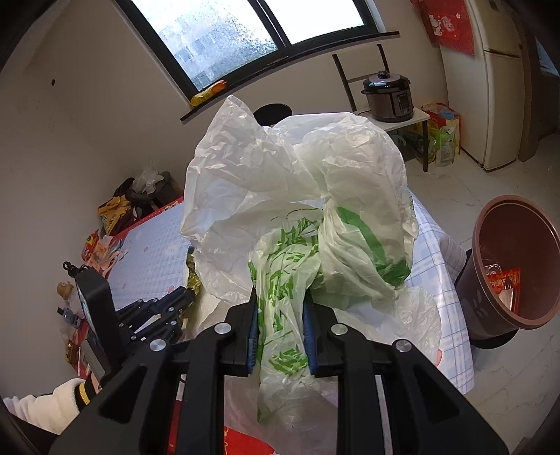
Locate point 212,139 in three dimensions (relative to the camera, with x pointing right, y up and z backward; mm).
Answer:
(-36, 51, -106)

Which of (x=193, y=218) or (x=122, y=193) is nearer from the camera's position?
(x=193, y=218)

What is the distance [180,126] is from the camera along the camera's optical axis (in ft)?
3.934

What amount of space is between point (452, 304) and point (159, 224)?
0.859m

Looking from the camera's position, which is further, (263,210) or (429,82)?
(429,82)

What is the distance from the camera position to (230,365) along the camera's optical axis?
6.2cm

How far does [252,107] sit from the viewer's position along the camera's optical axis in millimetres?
1179

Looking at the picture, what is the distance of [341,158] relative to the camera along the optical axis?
0.296 ft

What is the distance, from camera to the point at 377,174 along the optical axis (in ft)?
0.283

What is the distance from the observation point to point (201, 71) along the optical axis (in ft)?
3.435

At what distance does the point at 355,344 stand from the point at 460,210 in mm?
1342

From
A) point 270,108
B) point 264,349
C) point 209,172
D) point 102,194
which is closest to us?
point 264,349

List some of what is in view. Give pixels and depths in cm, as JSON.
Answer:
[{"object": "plastic bag", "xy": [298, 195], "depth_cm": 11.0}]

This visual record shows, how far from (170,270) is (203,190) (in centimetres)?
48.4

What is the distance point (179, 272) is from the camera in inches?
19.21

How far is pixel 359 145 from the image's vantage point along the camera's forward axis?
8.8 centimetres

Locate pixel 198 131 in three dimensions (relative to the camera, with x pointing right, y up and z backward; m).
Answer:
(-0.535, 0.669, -1.244)

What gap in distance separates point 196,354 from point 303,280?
2.14 inches
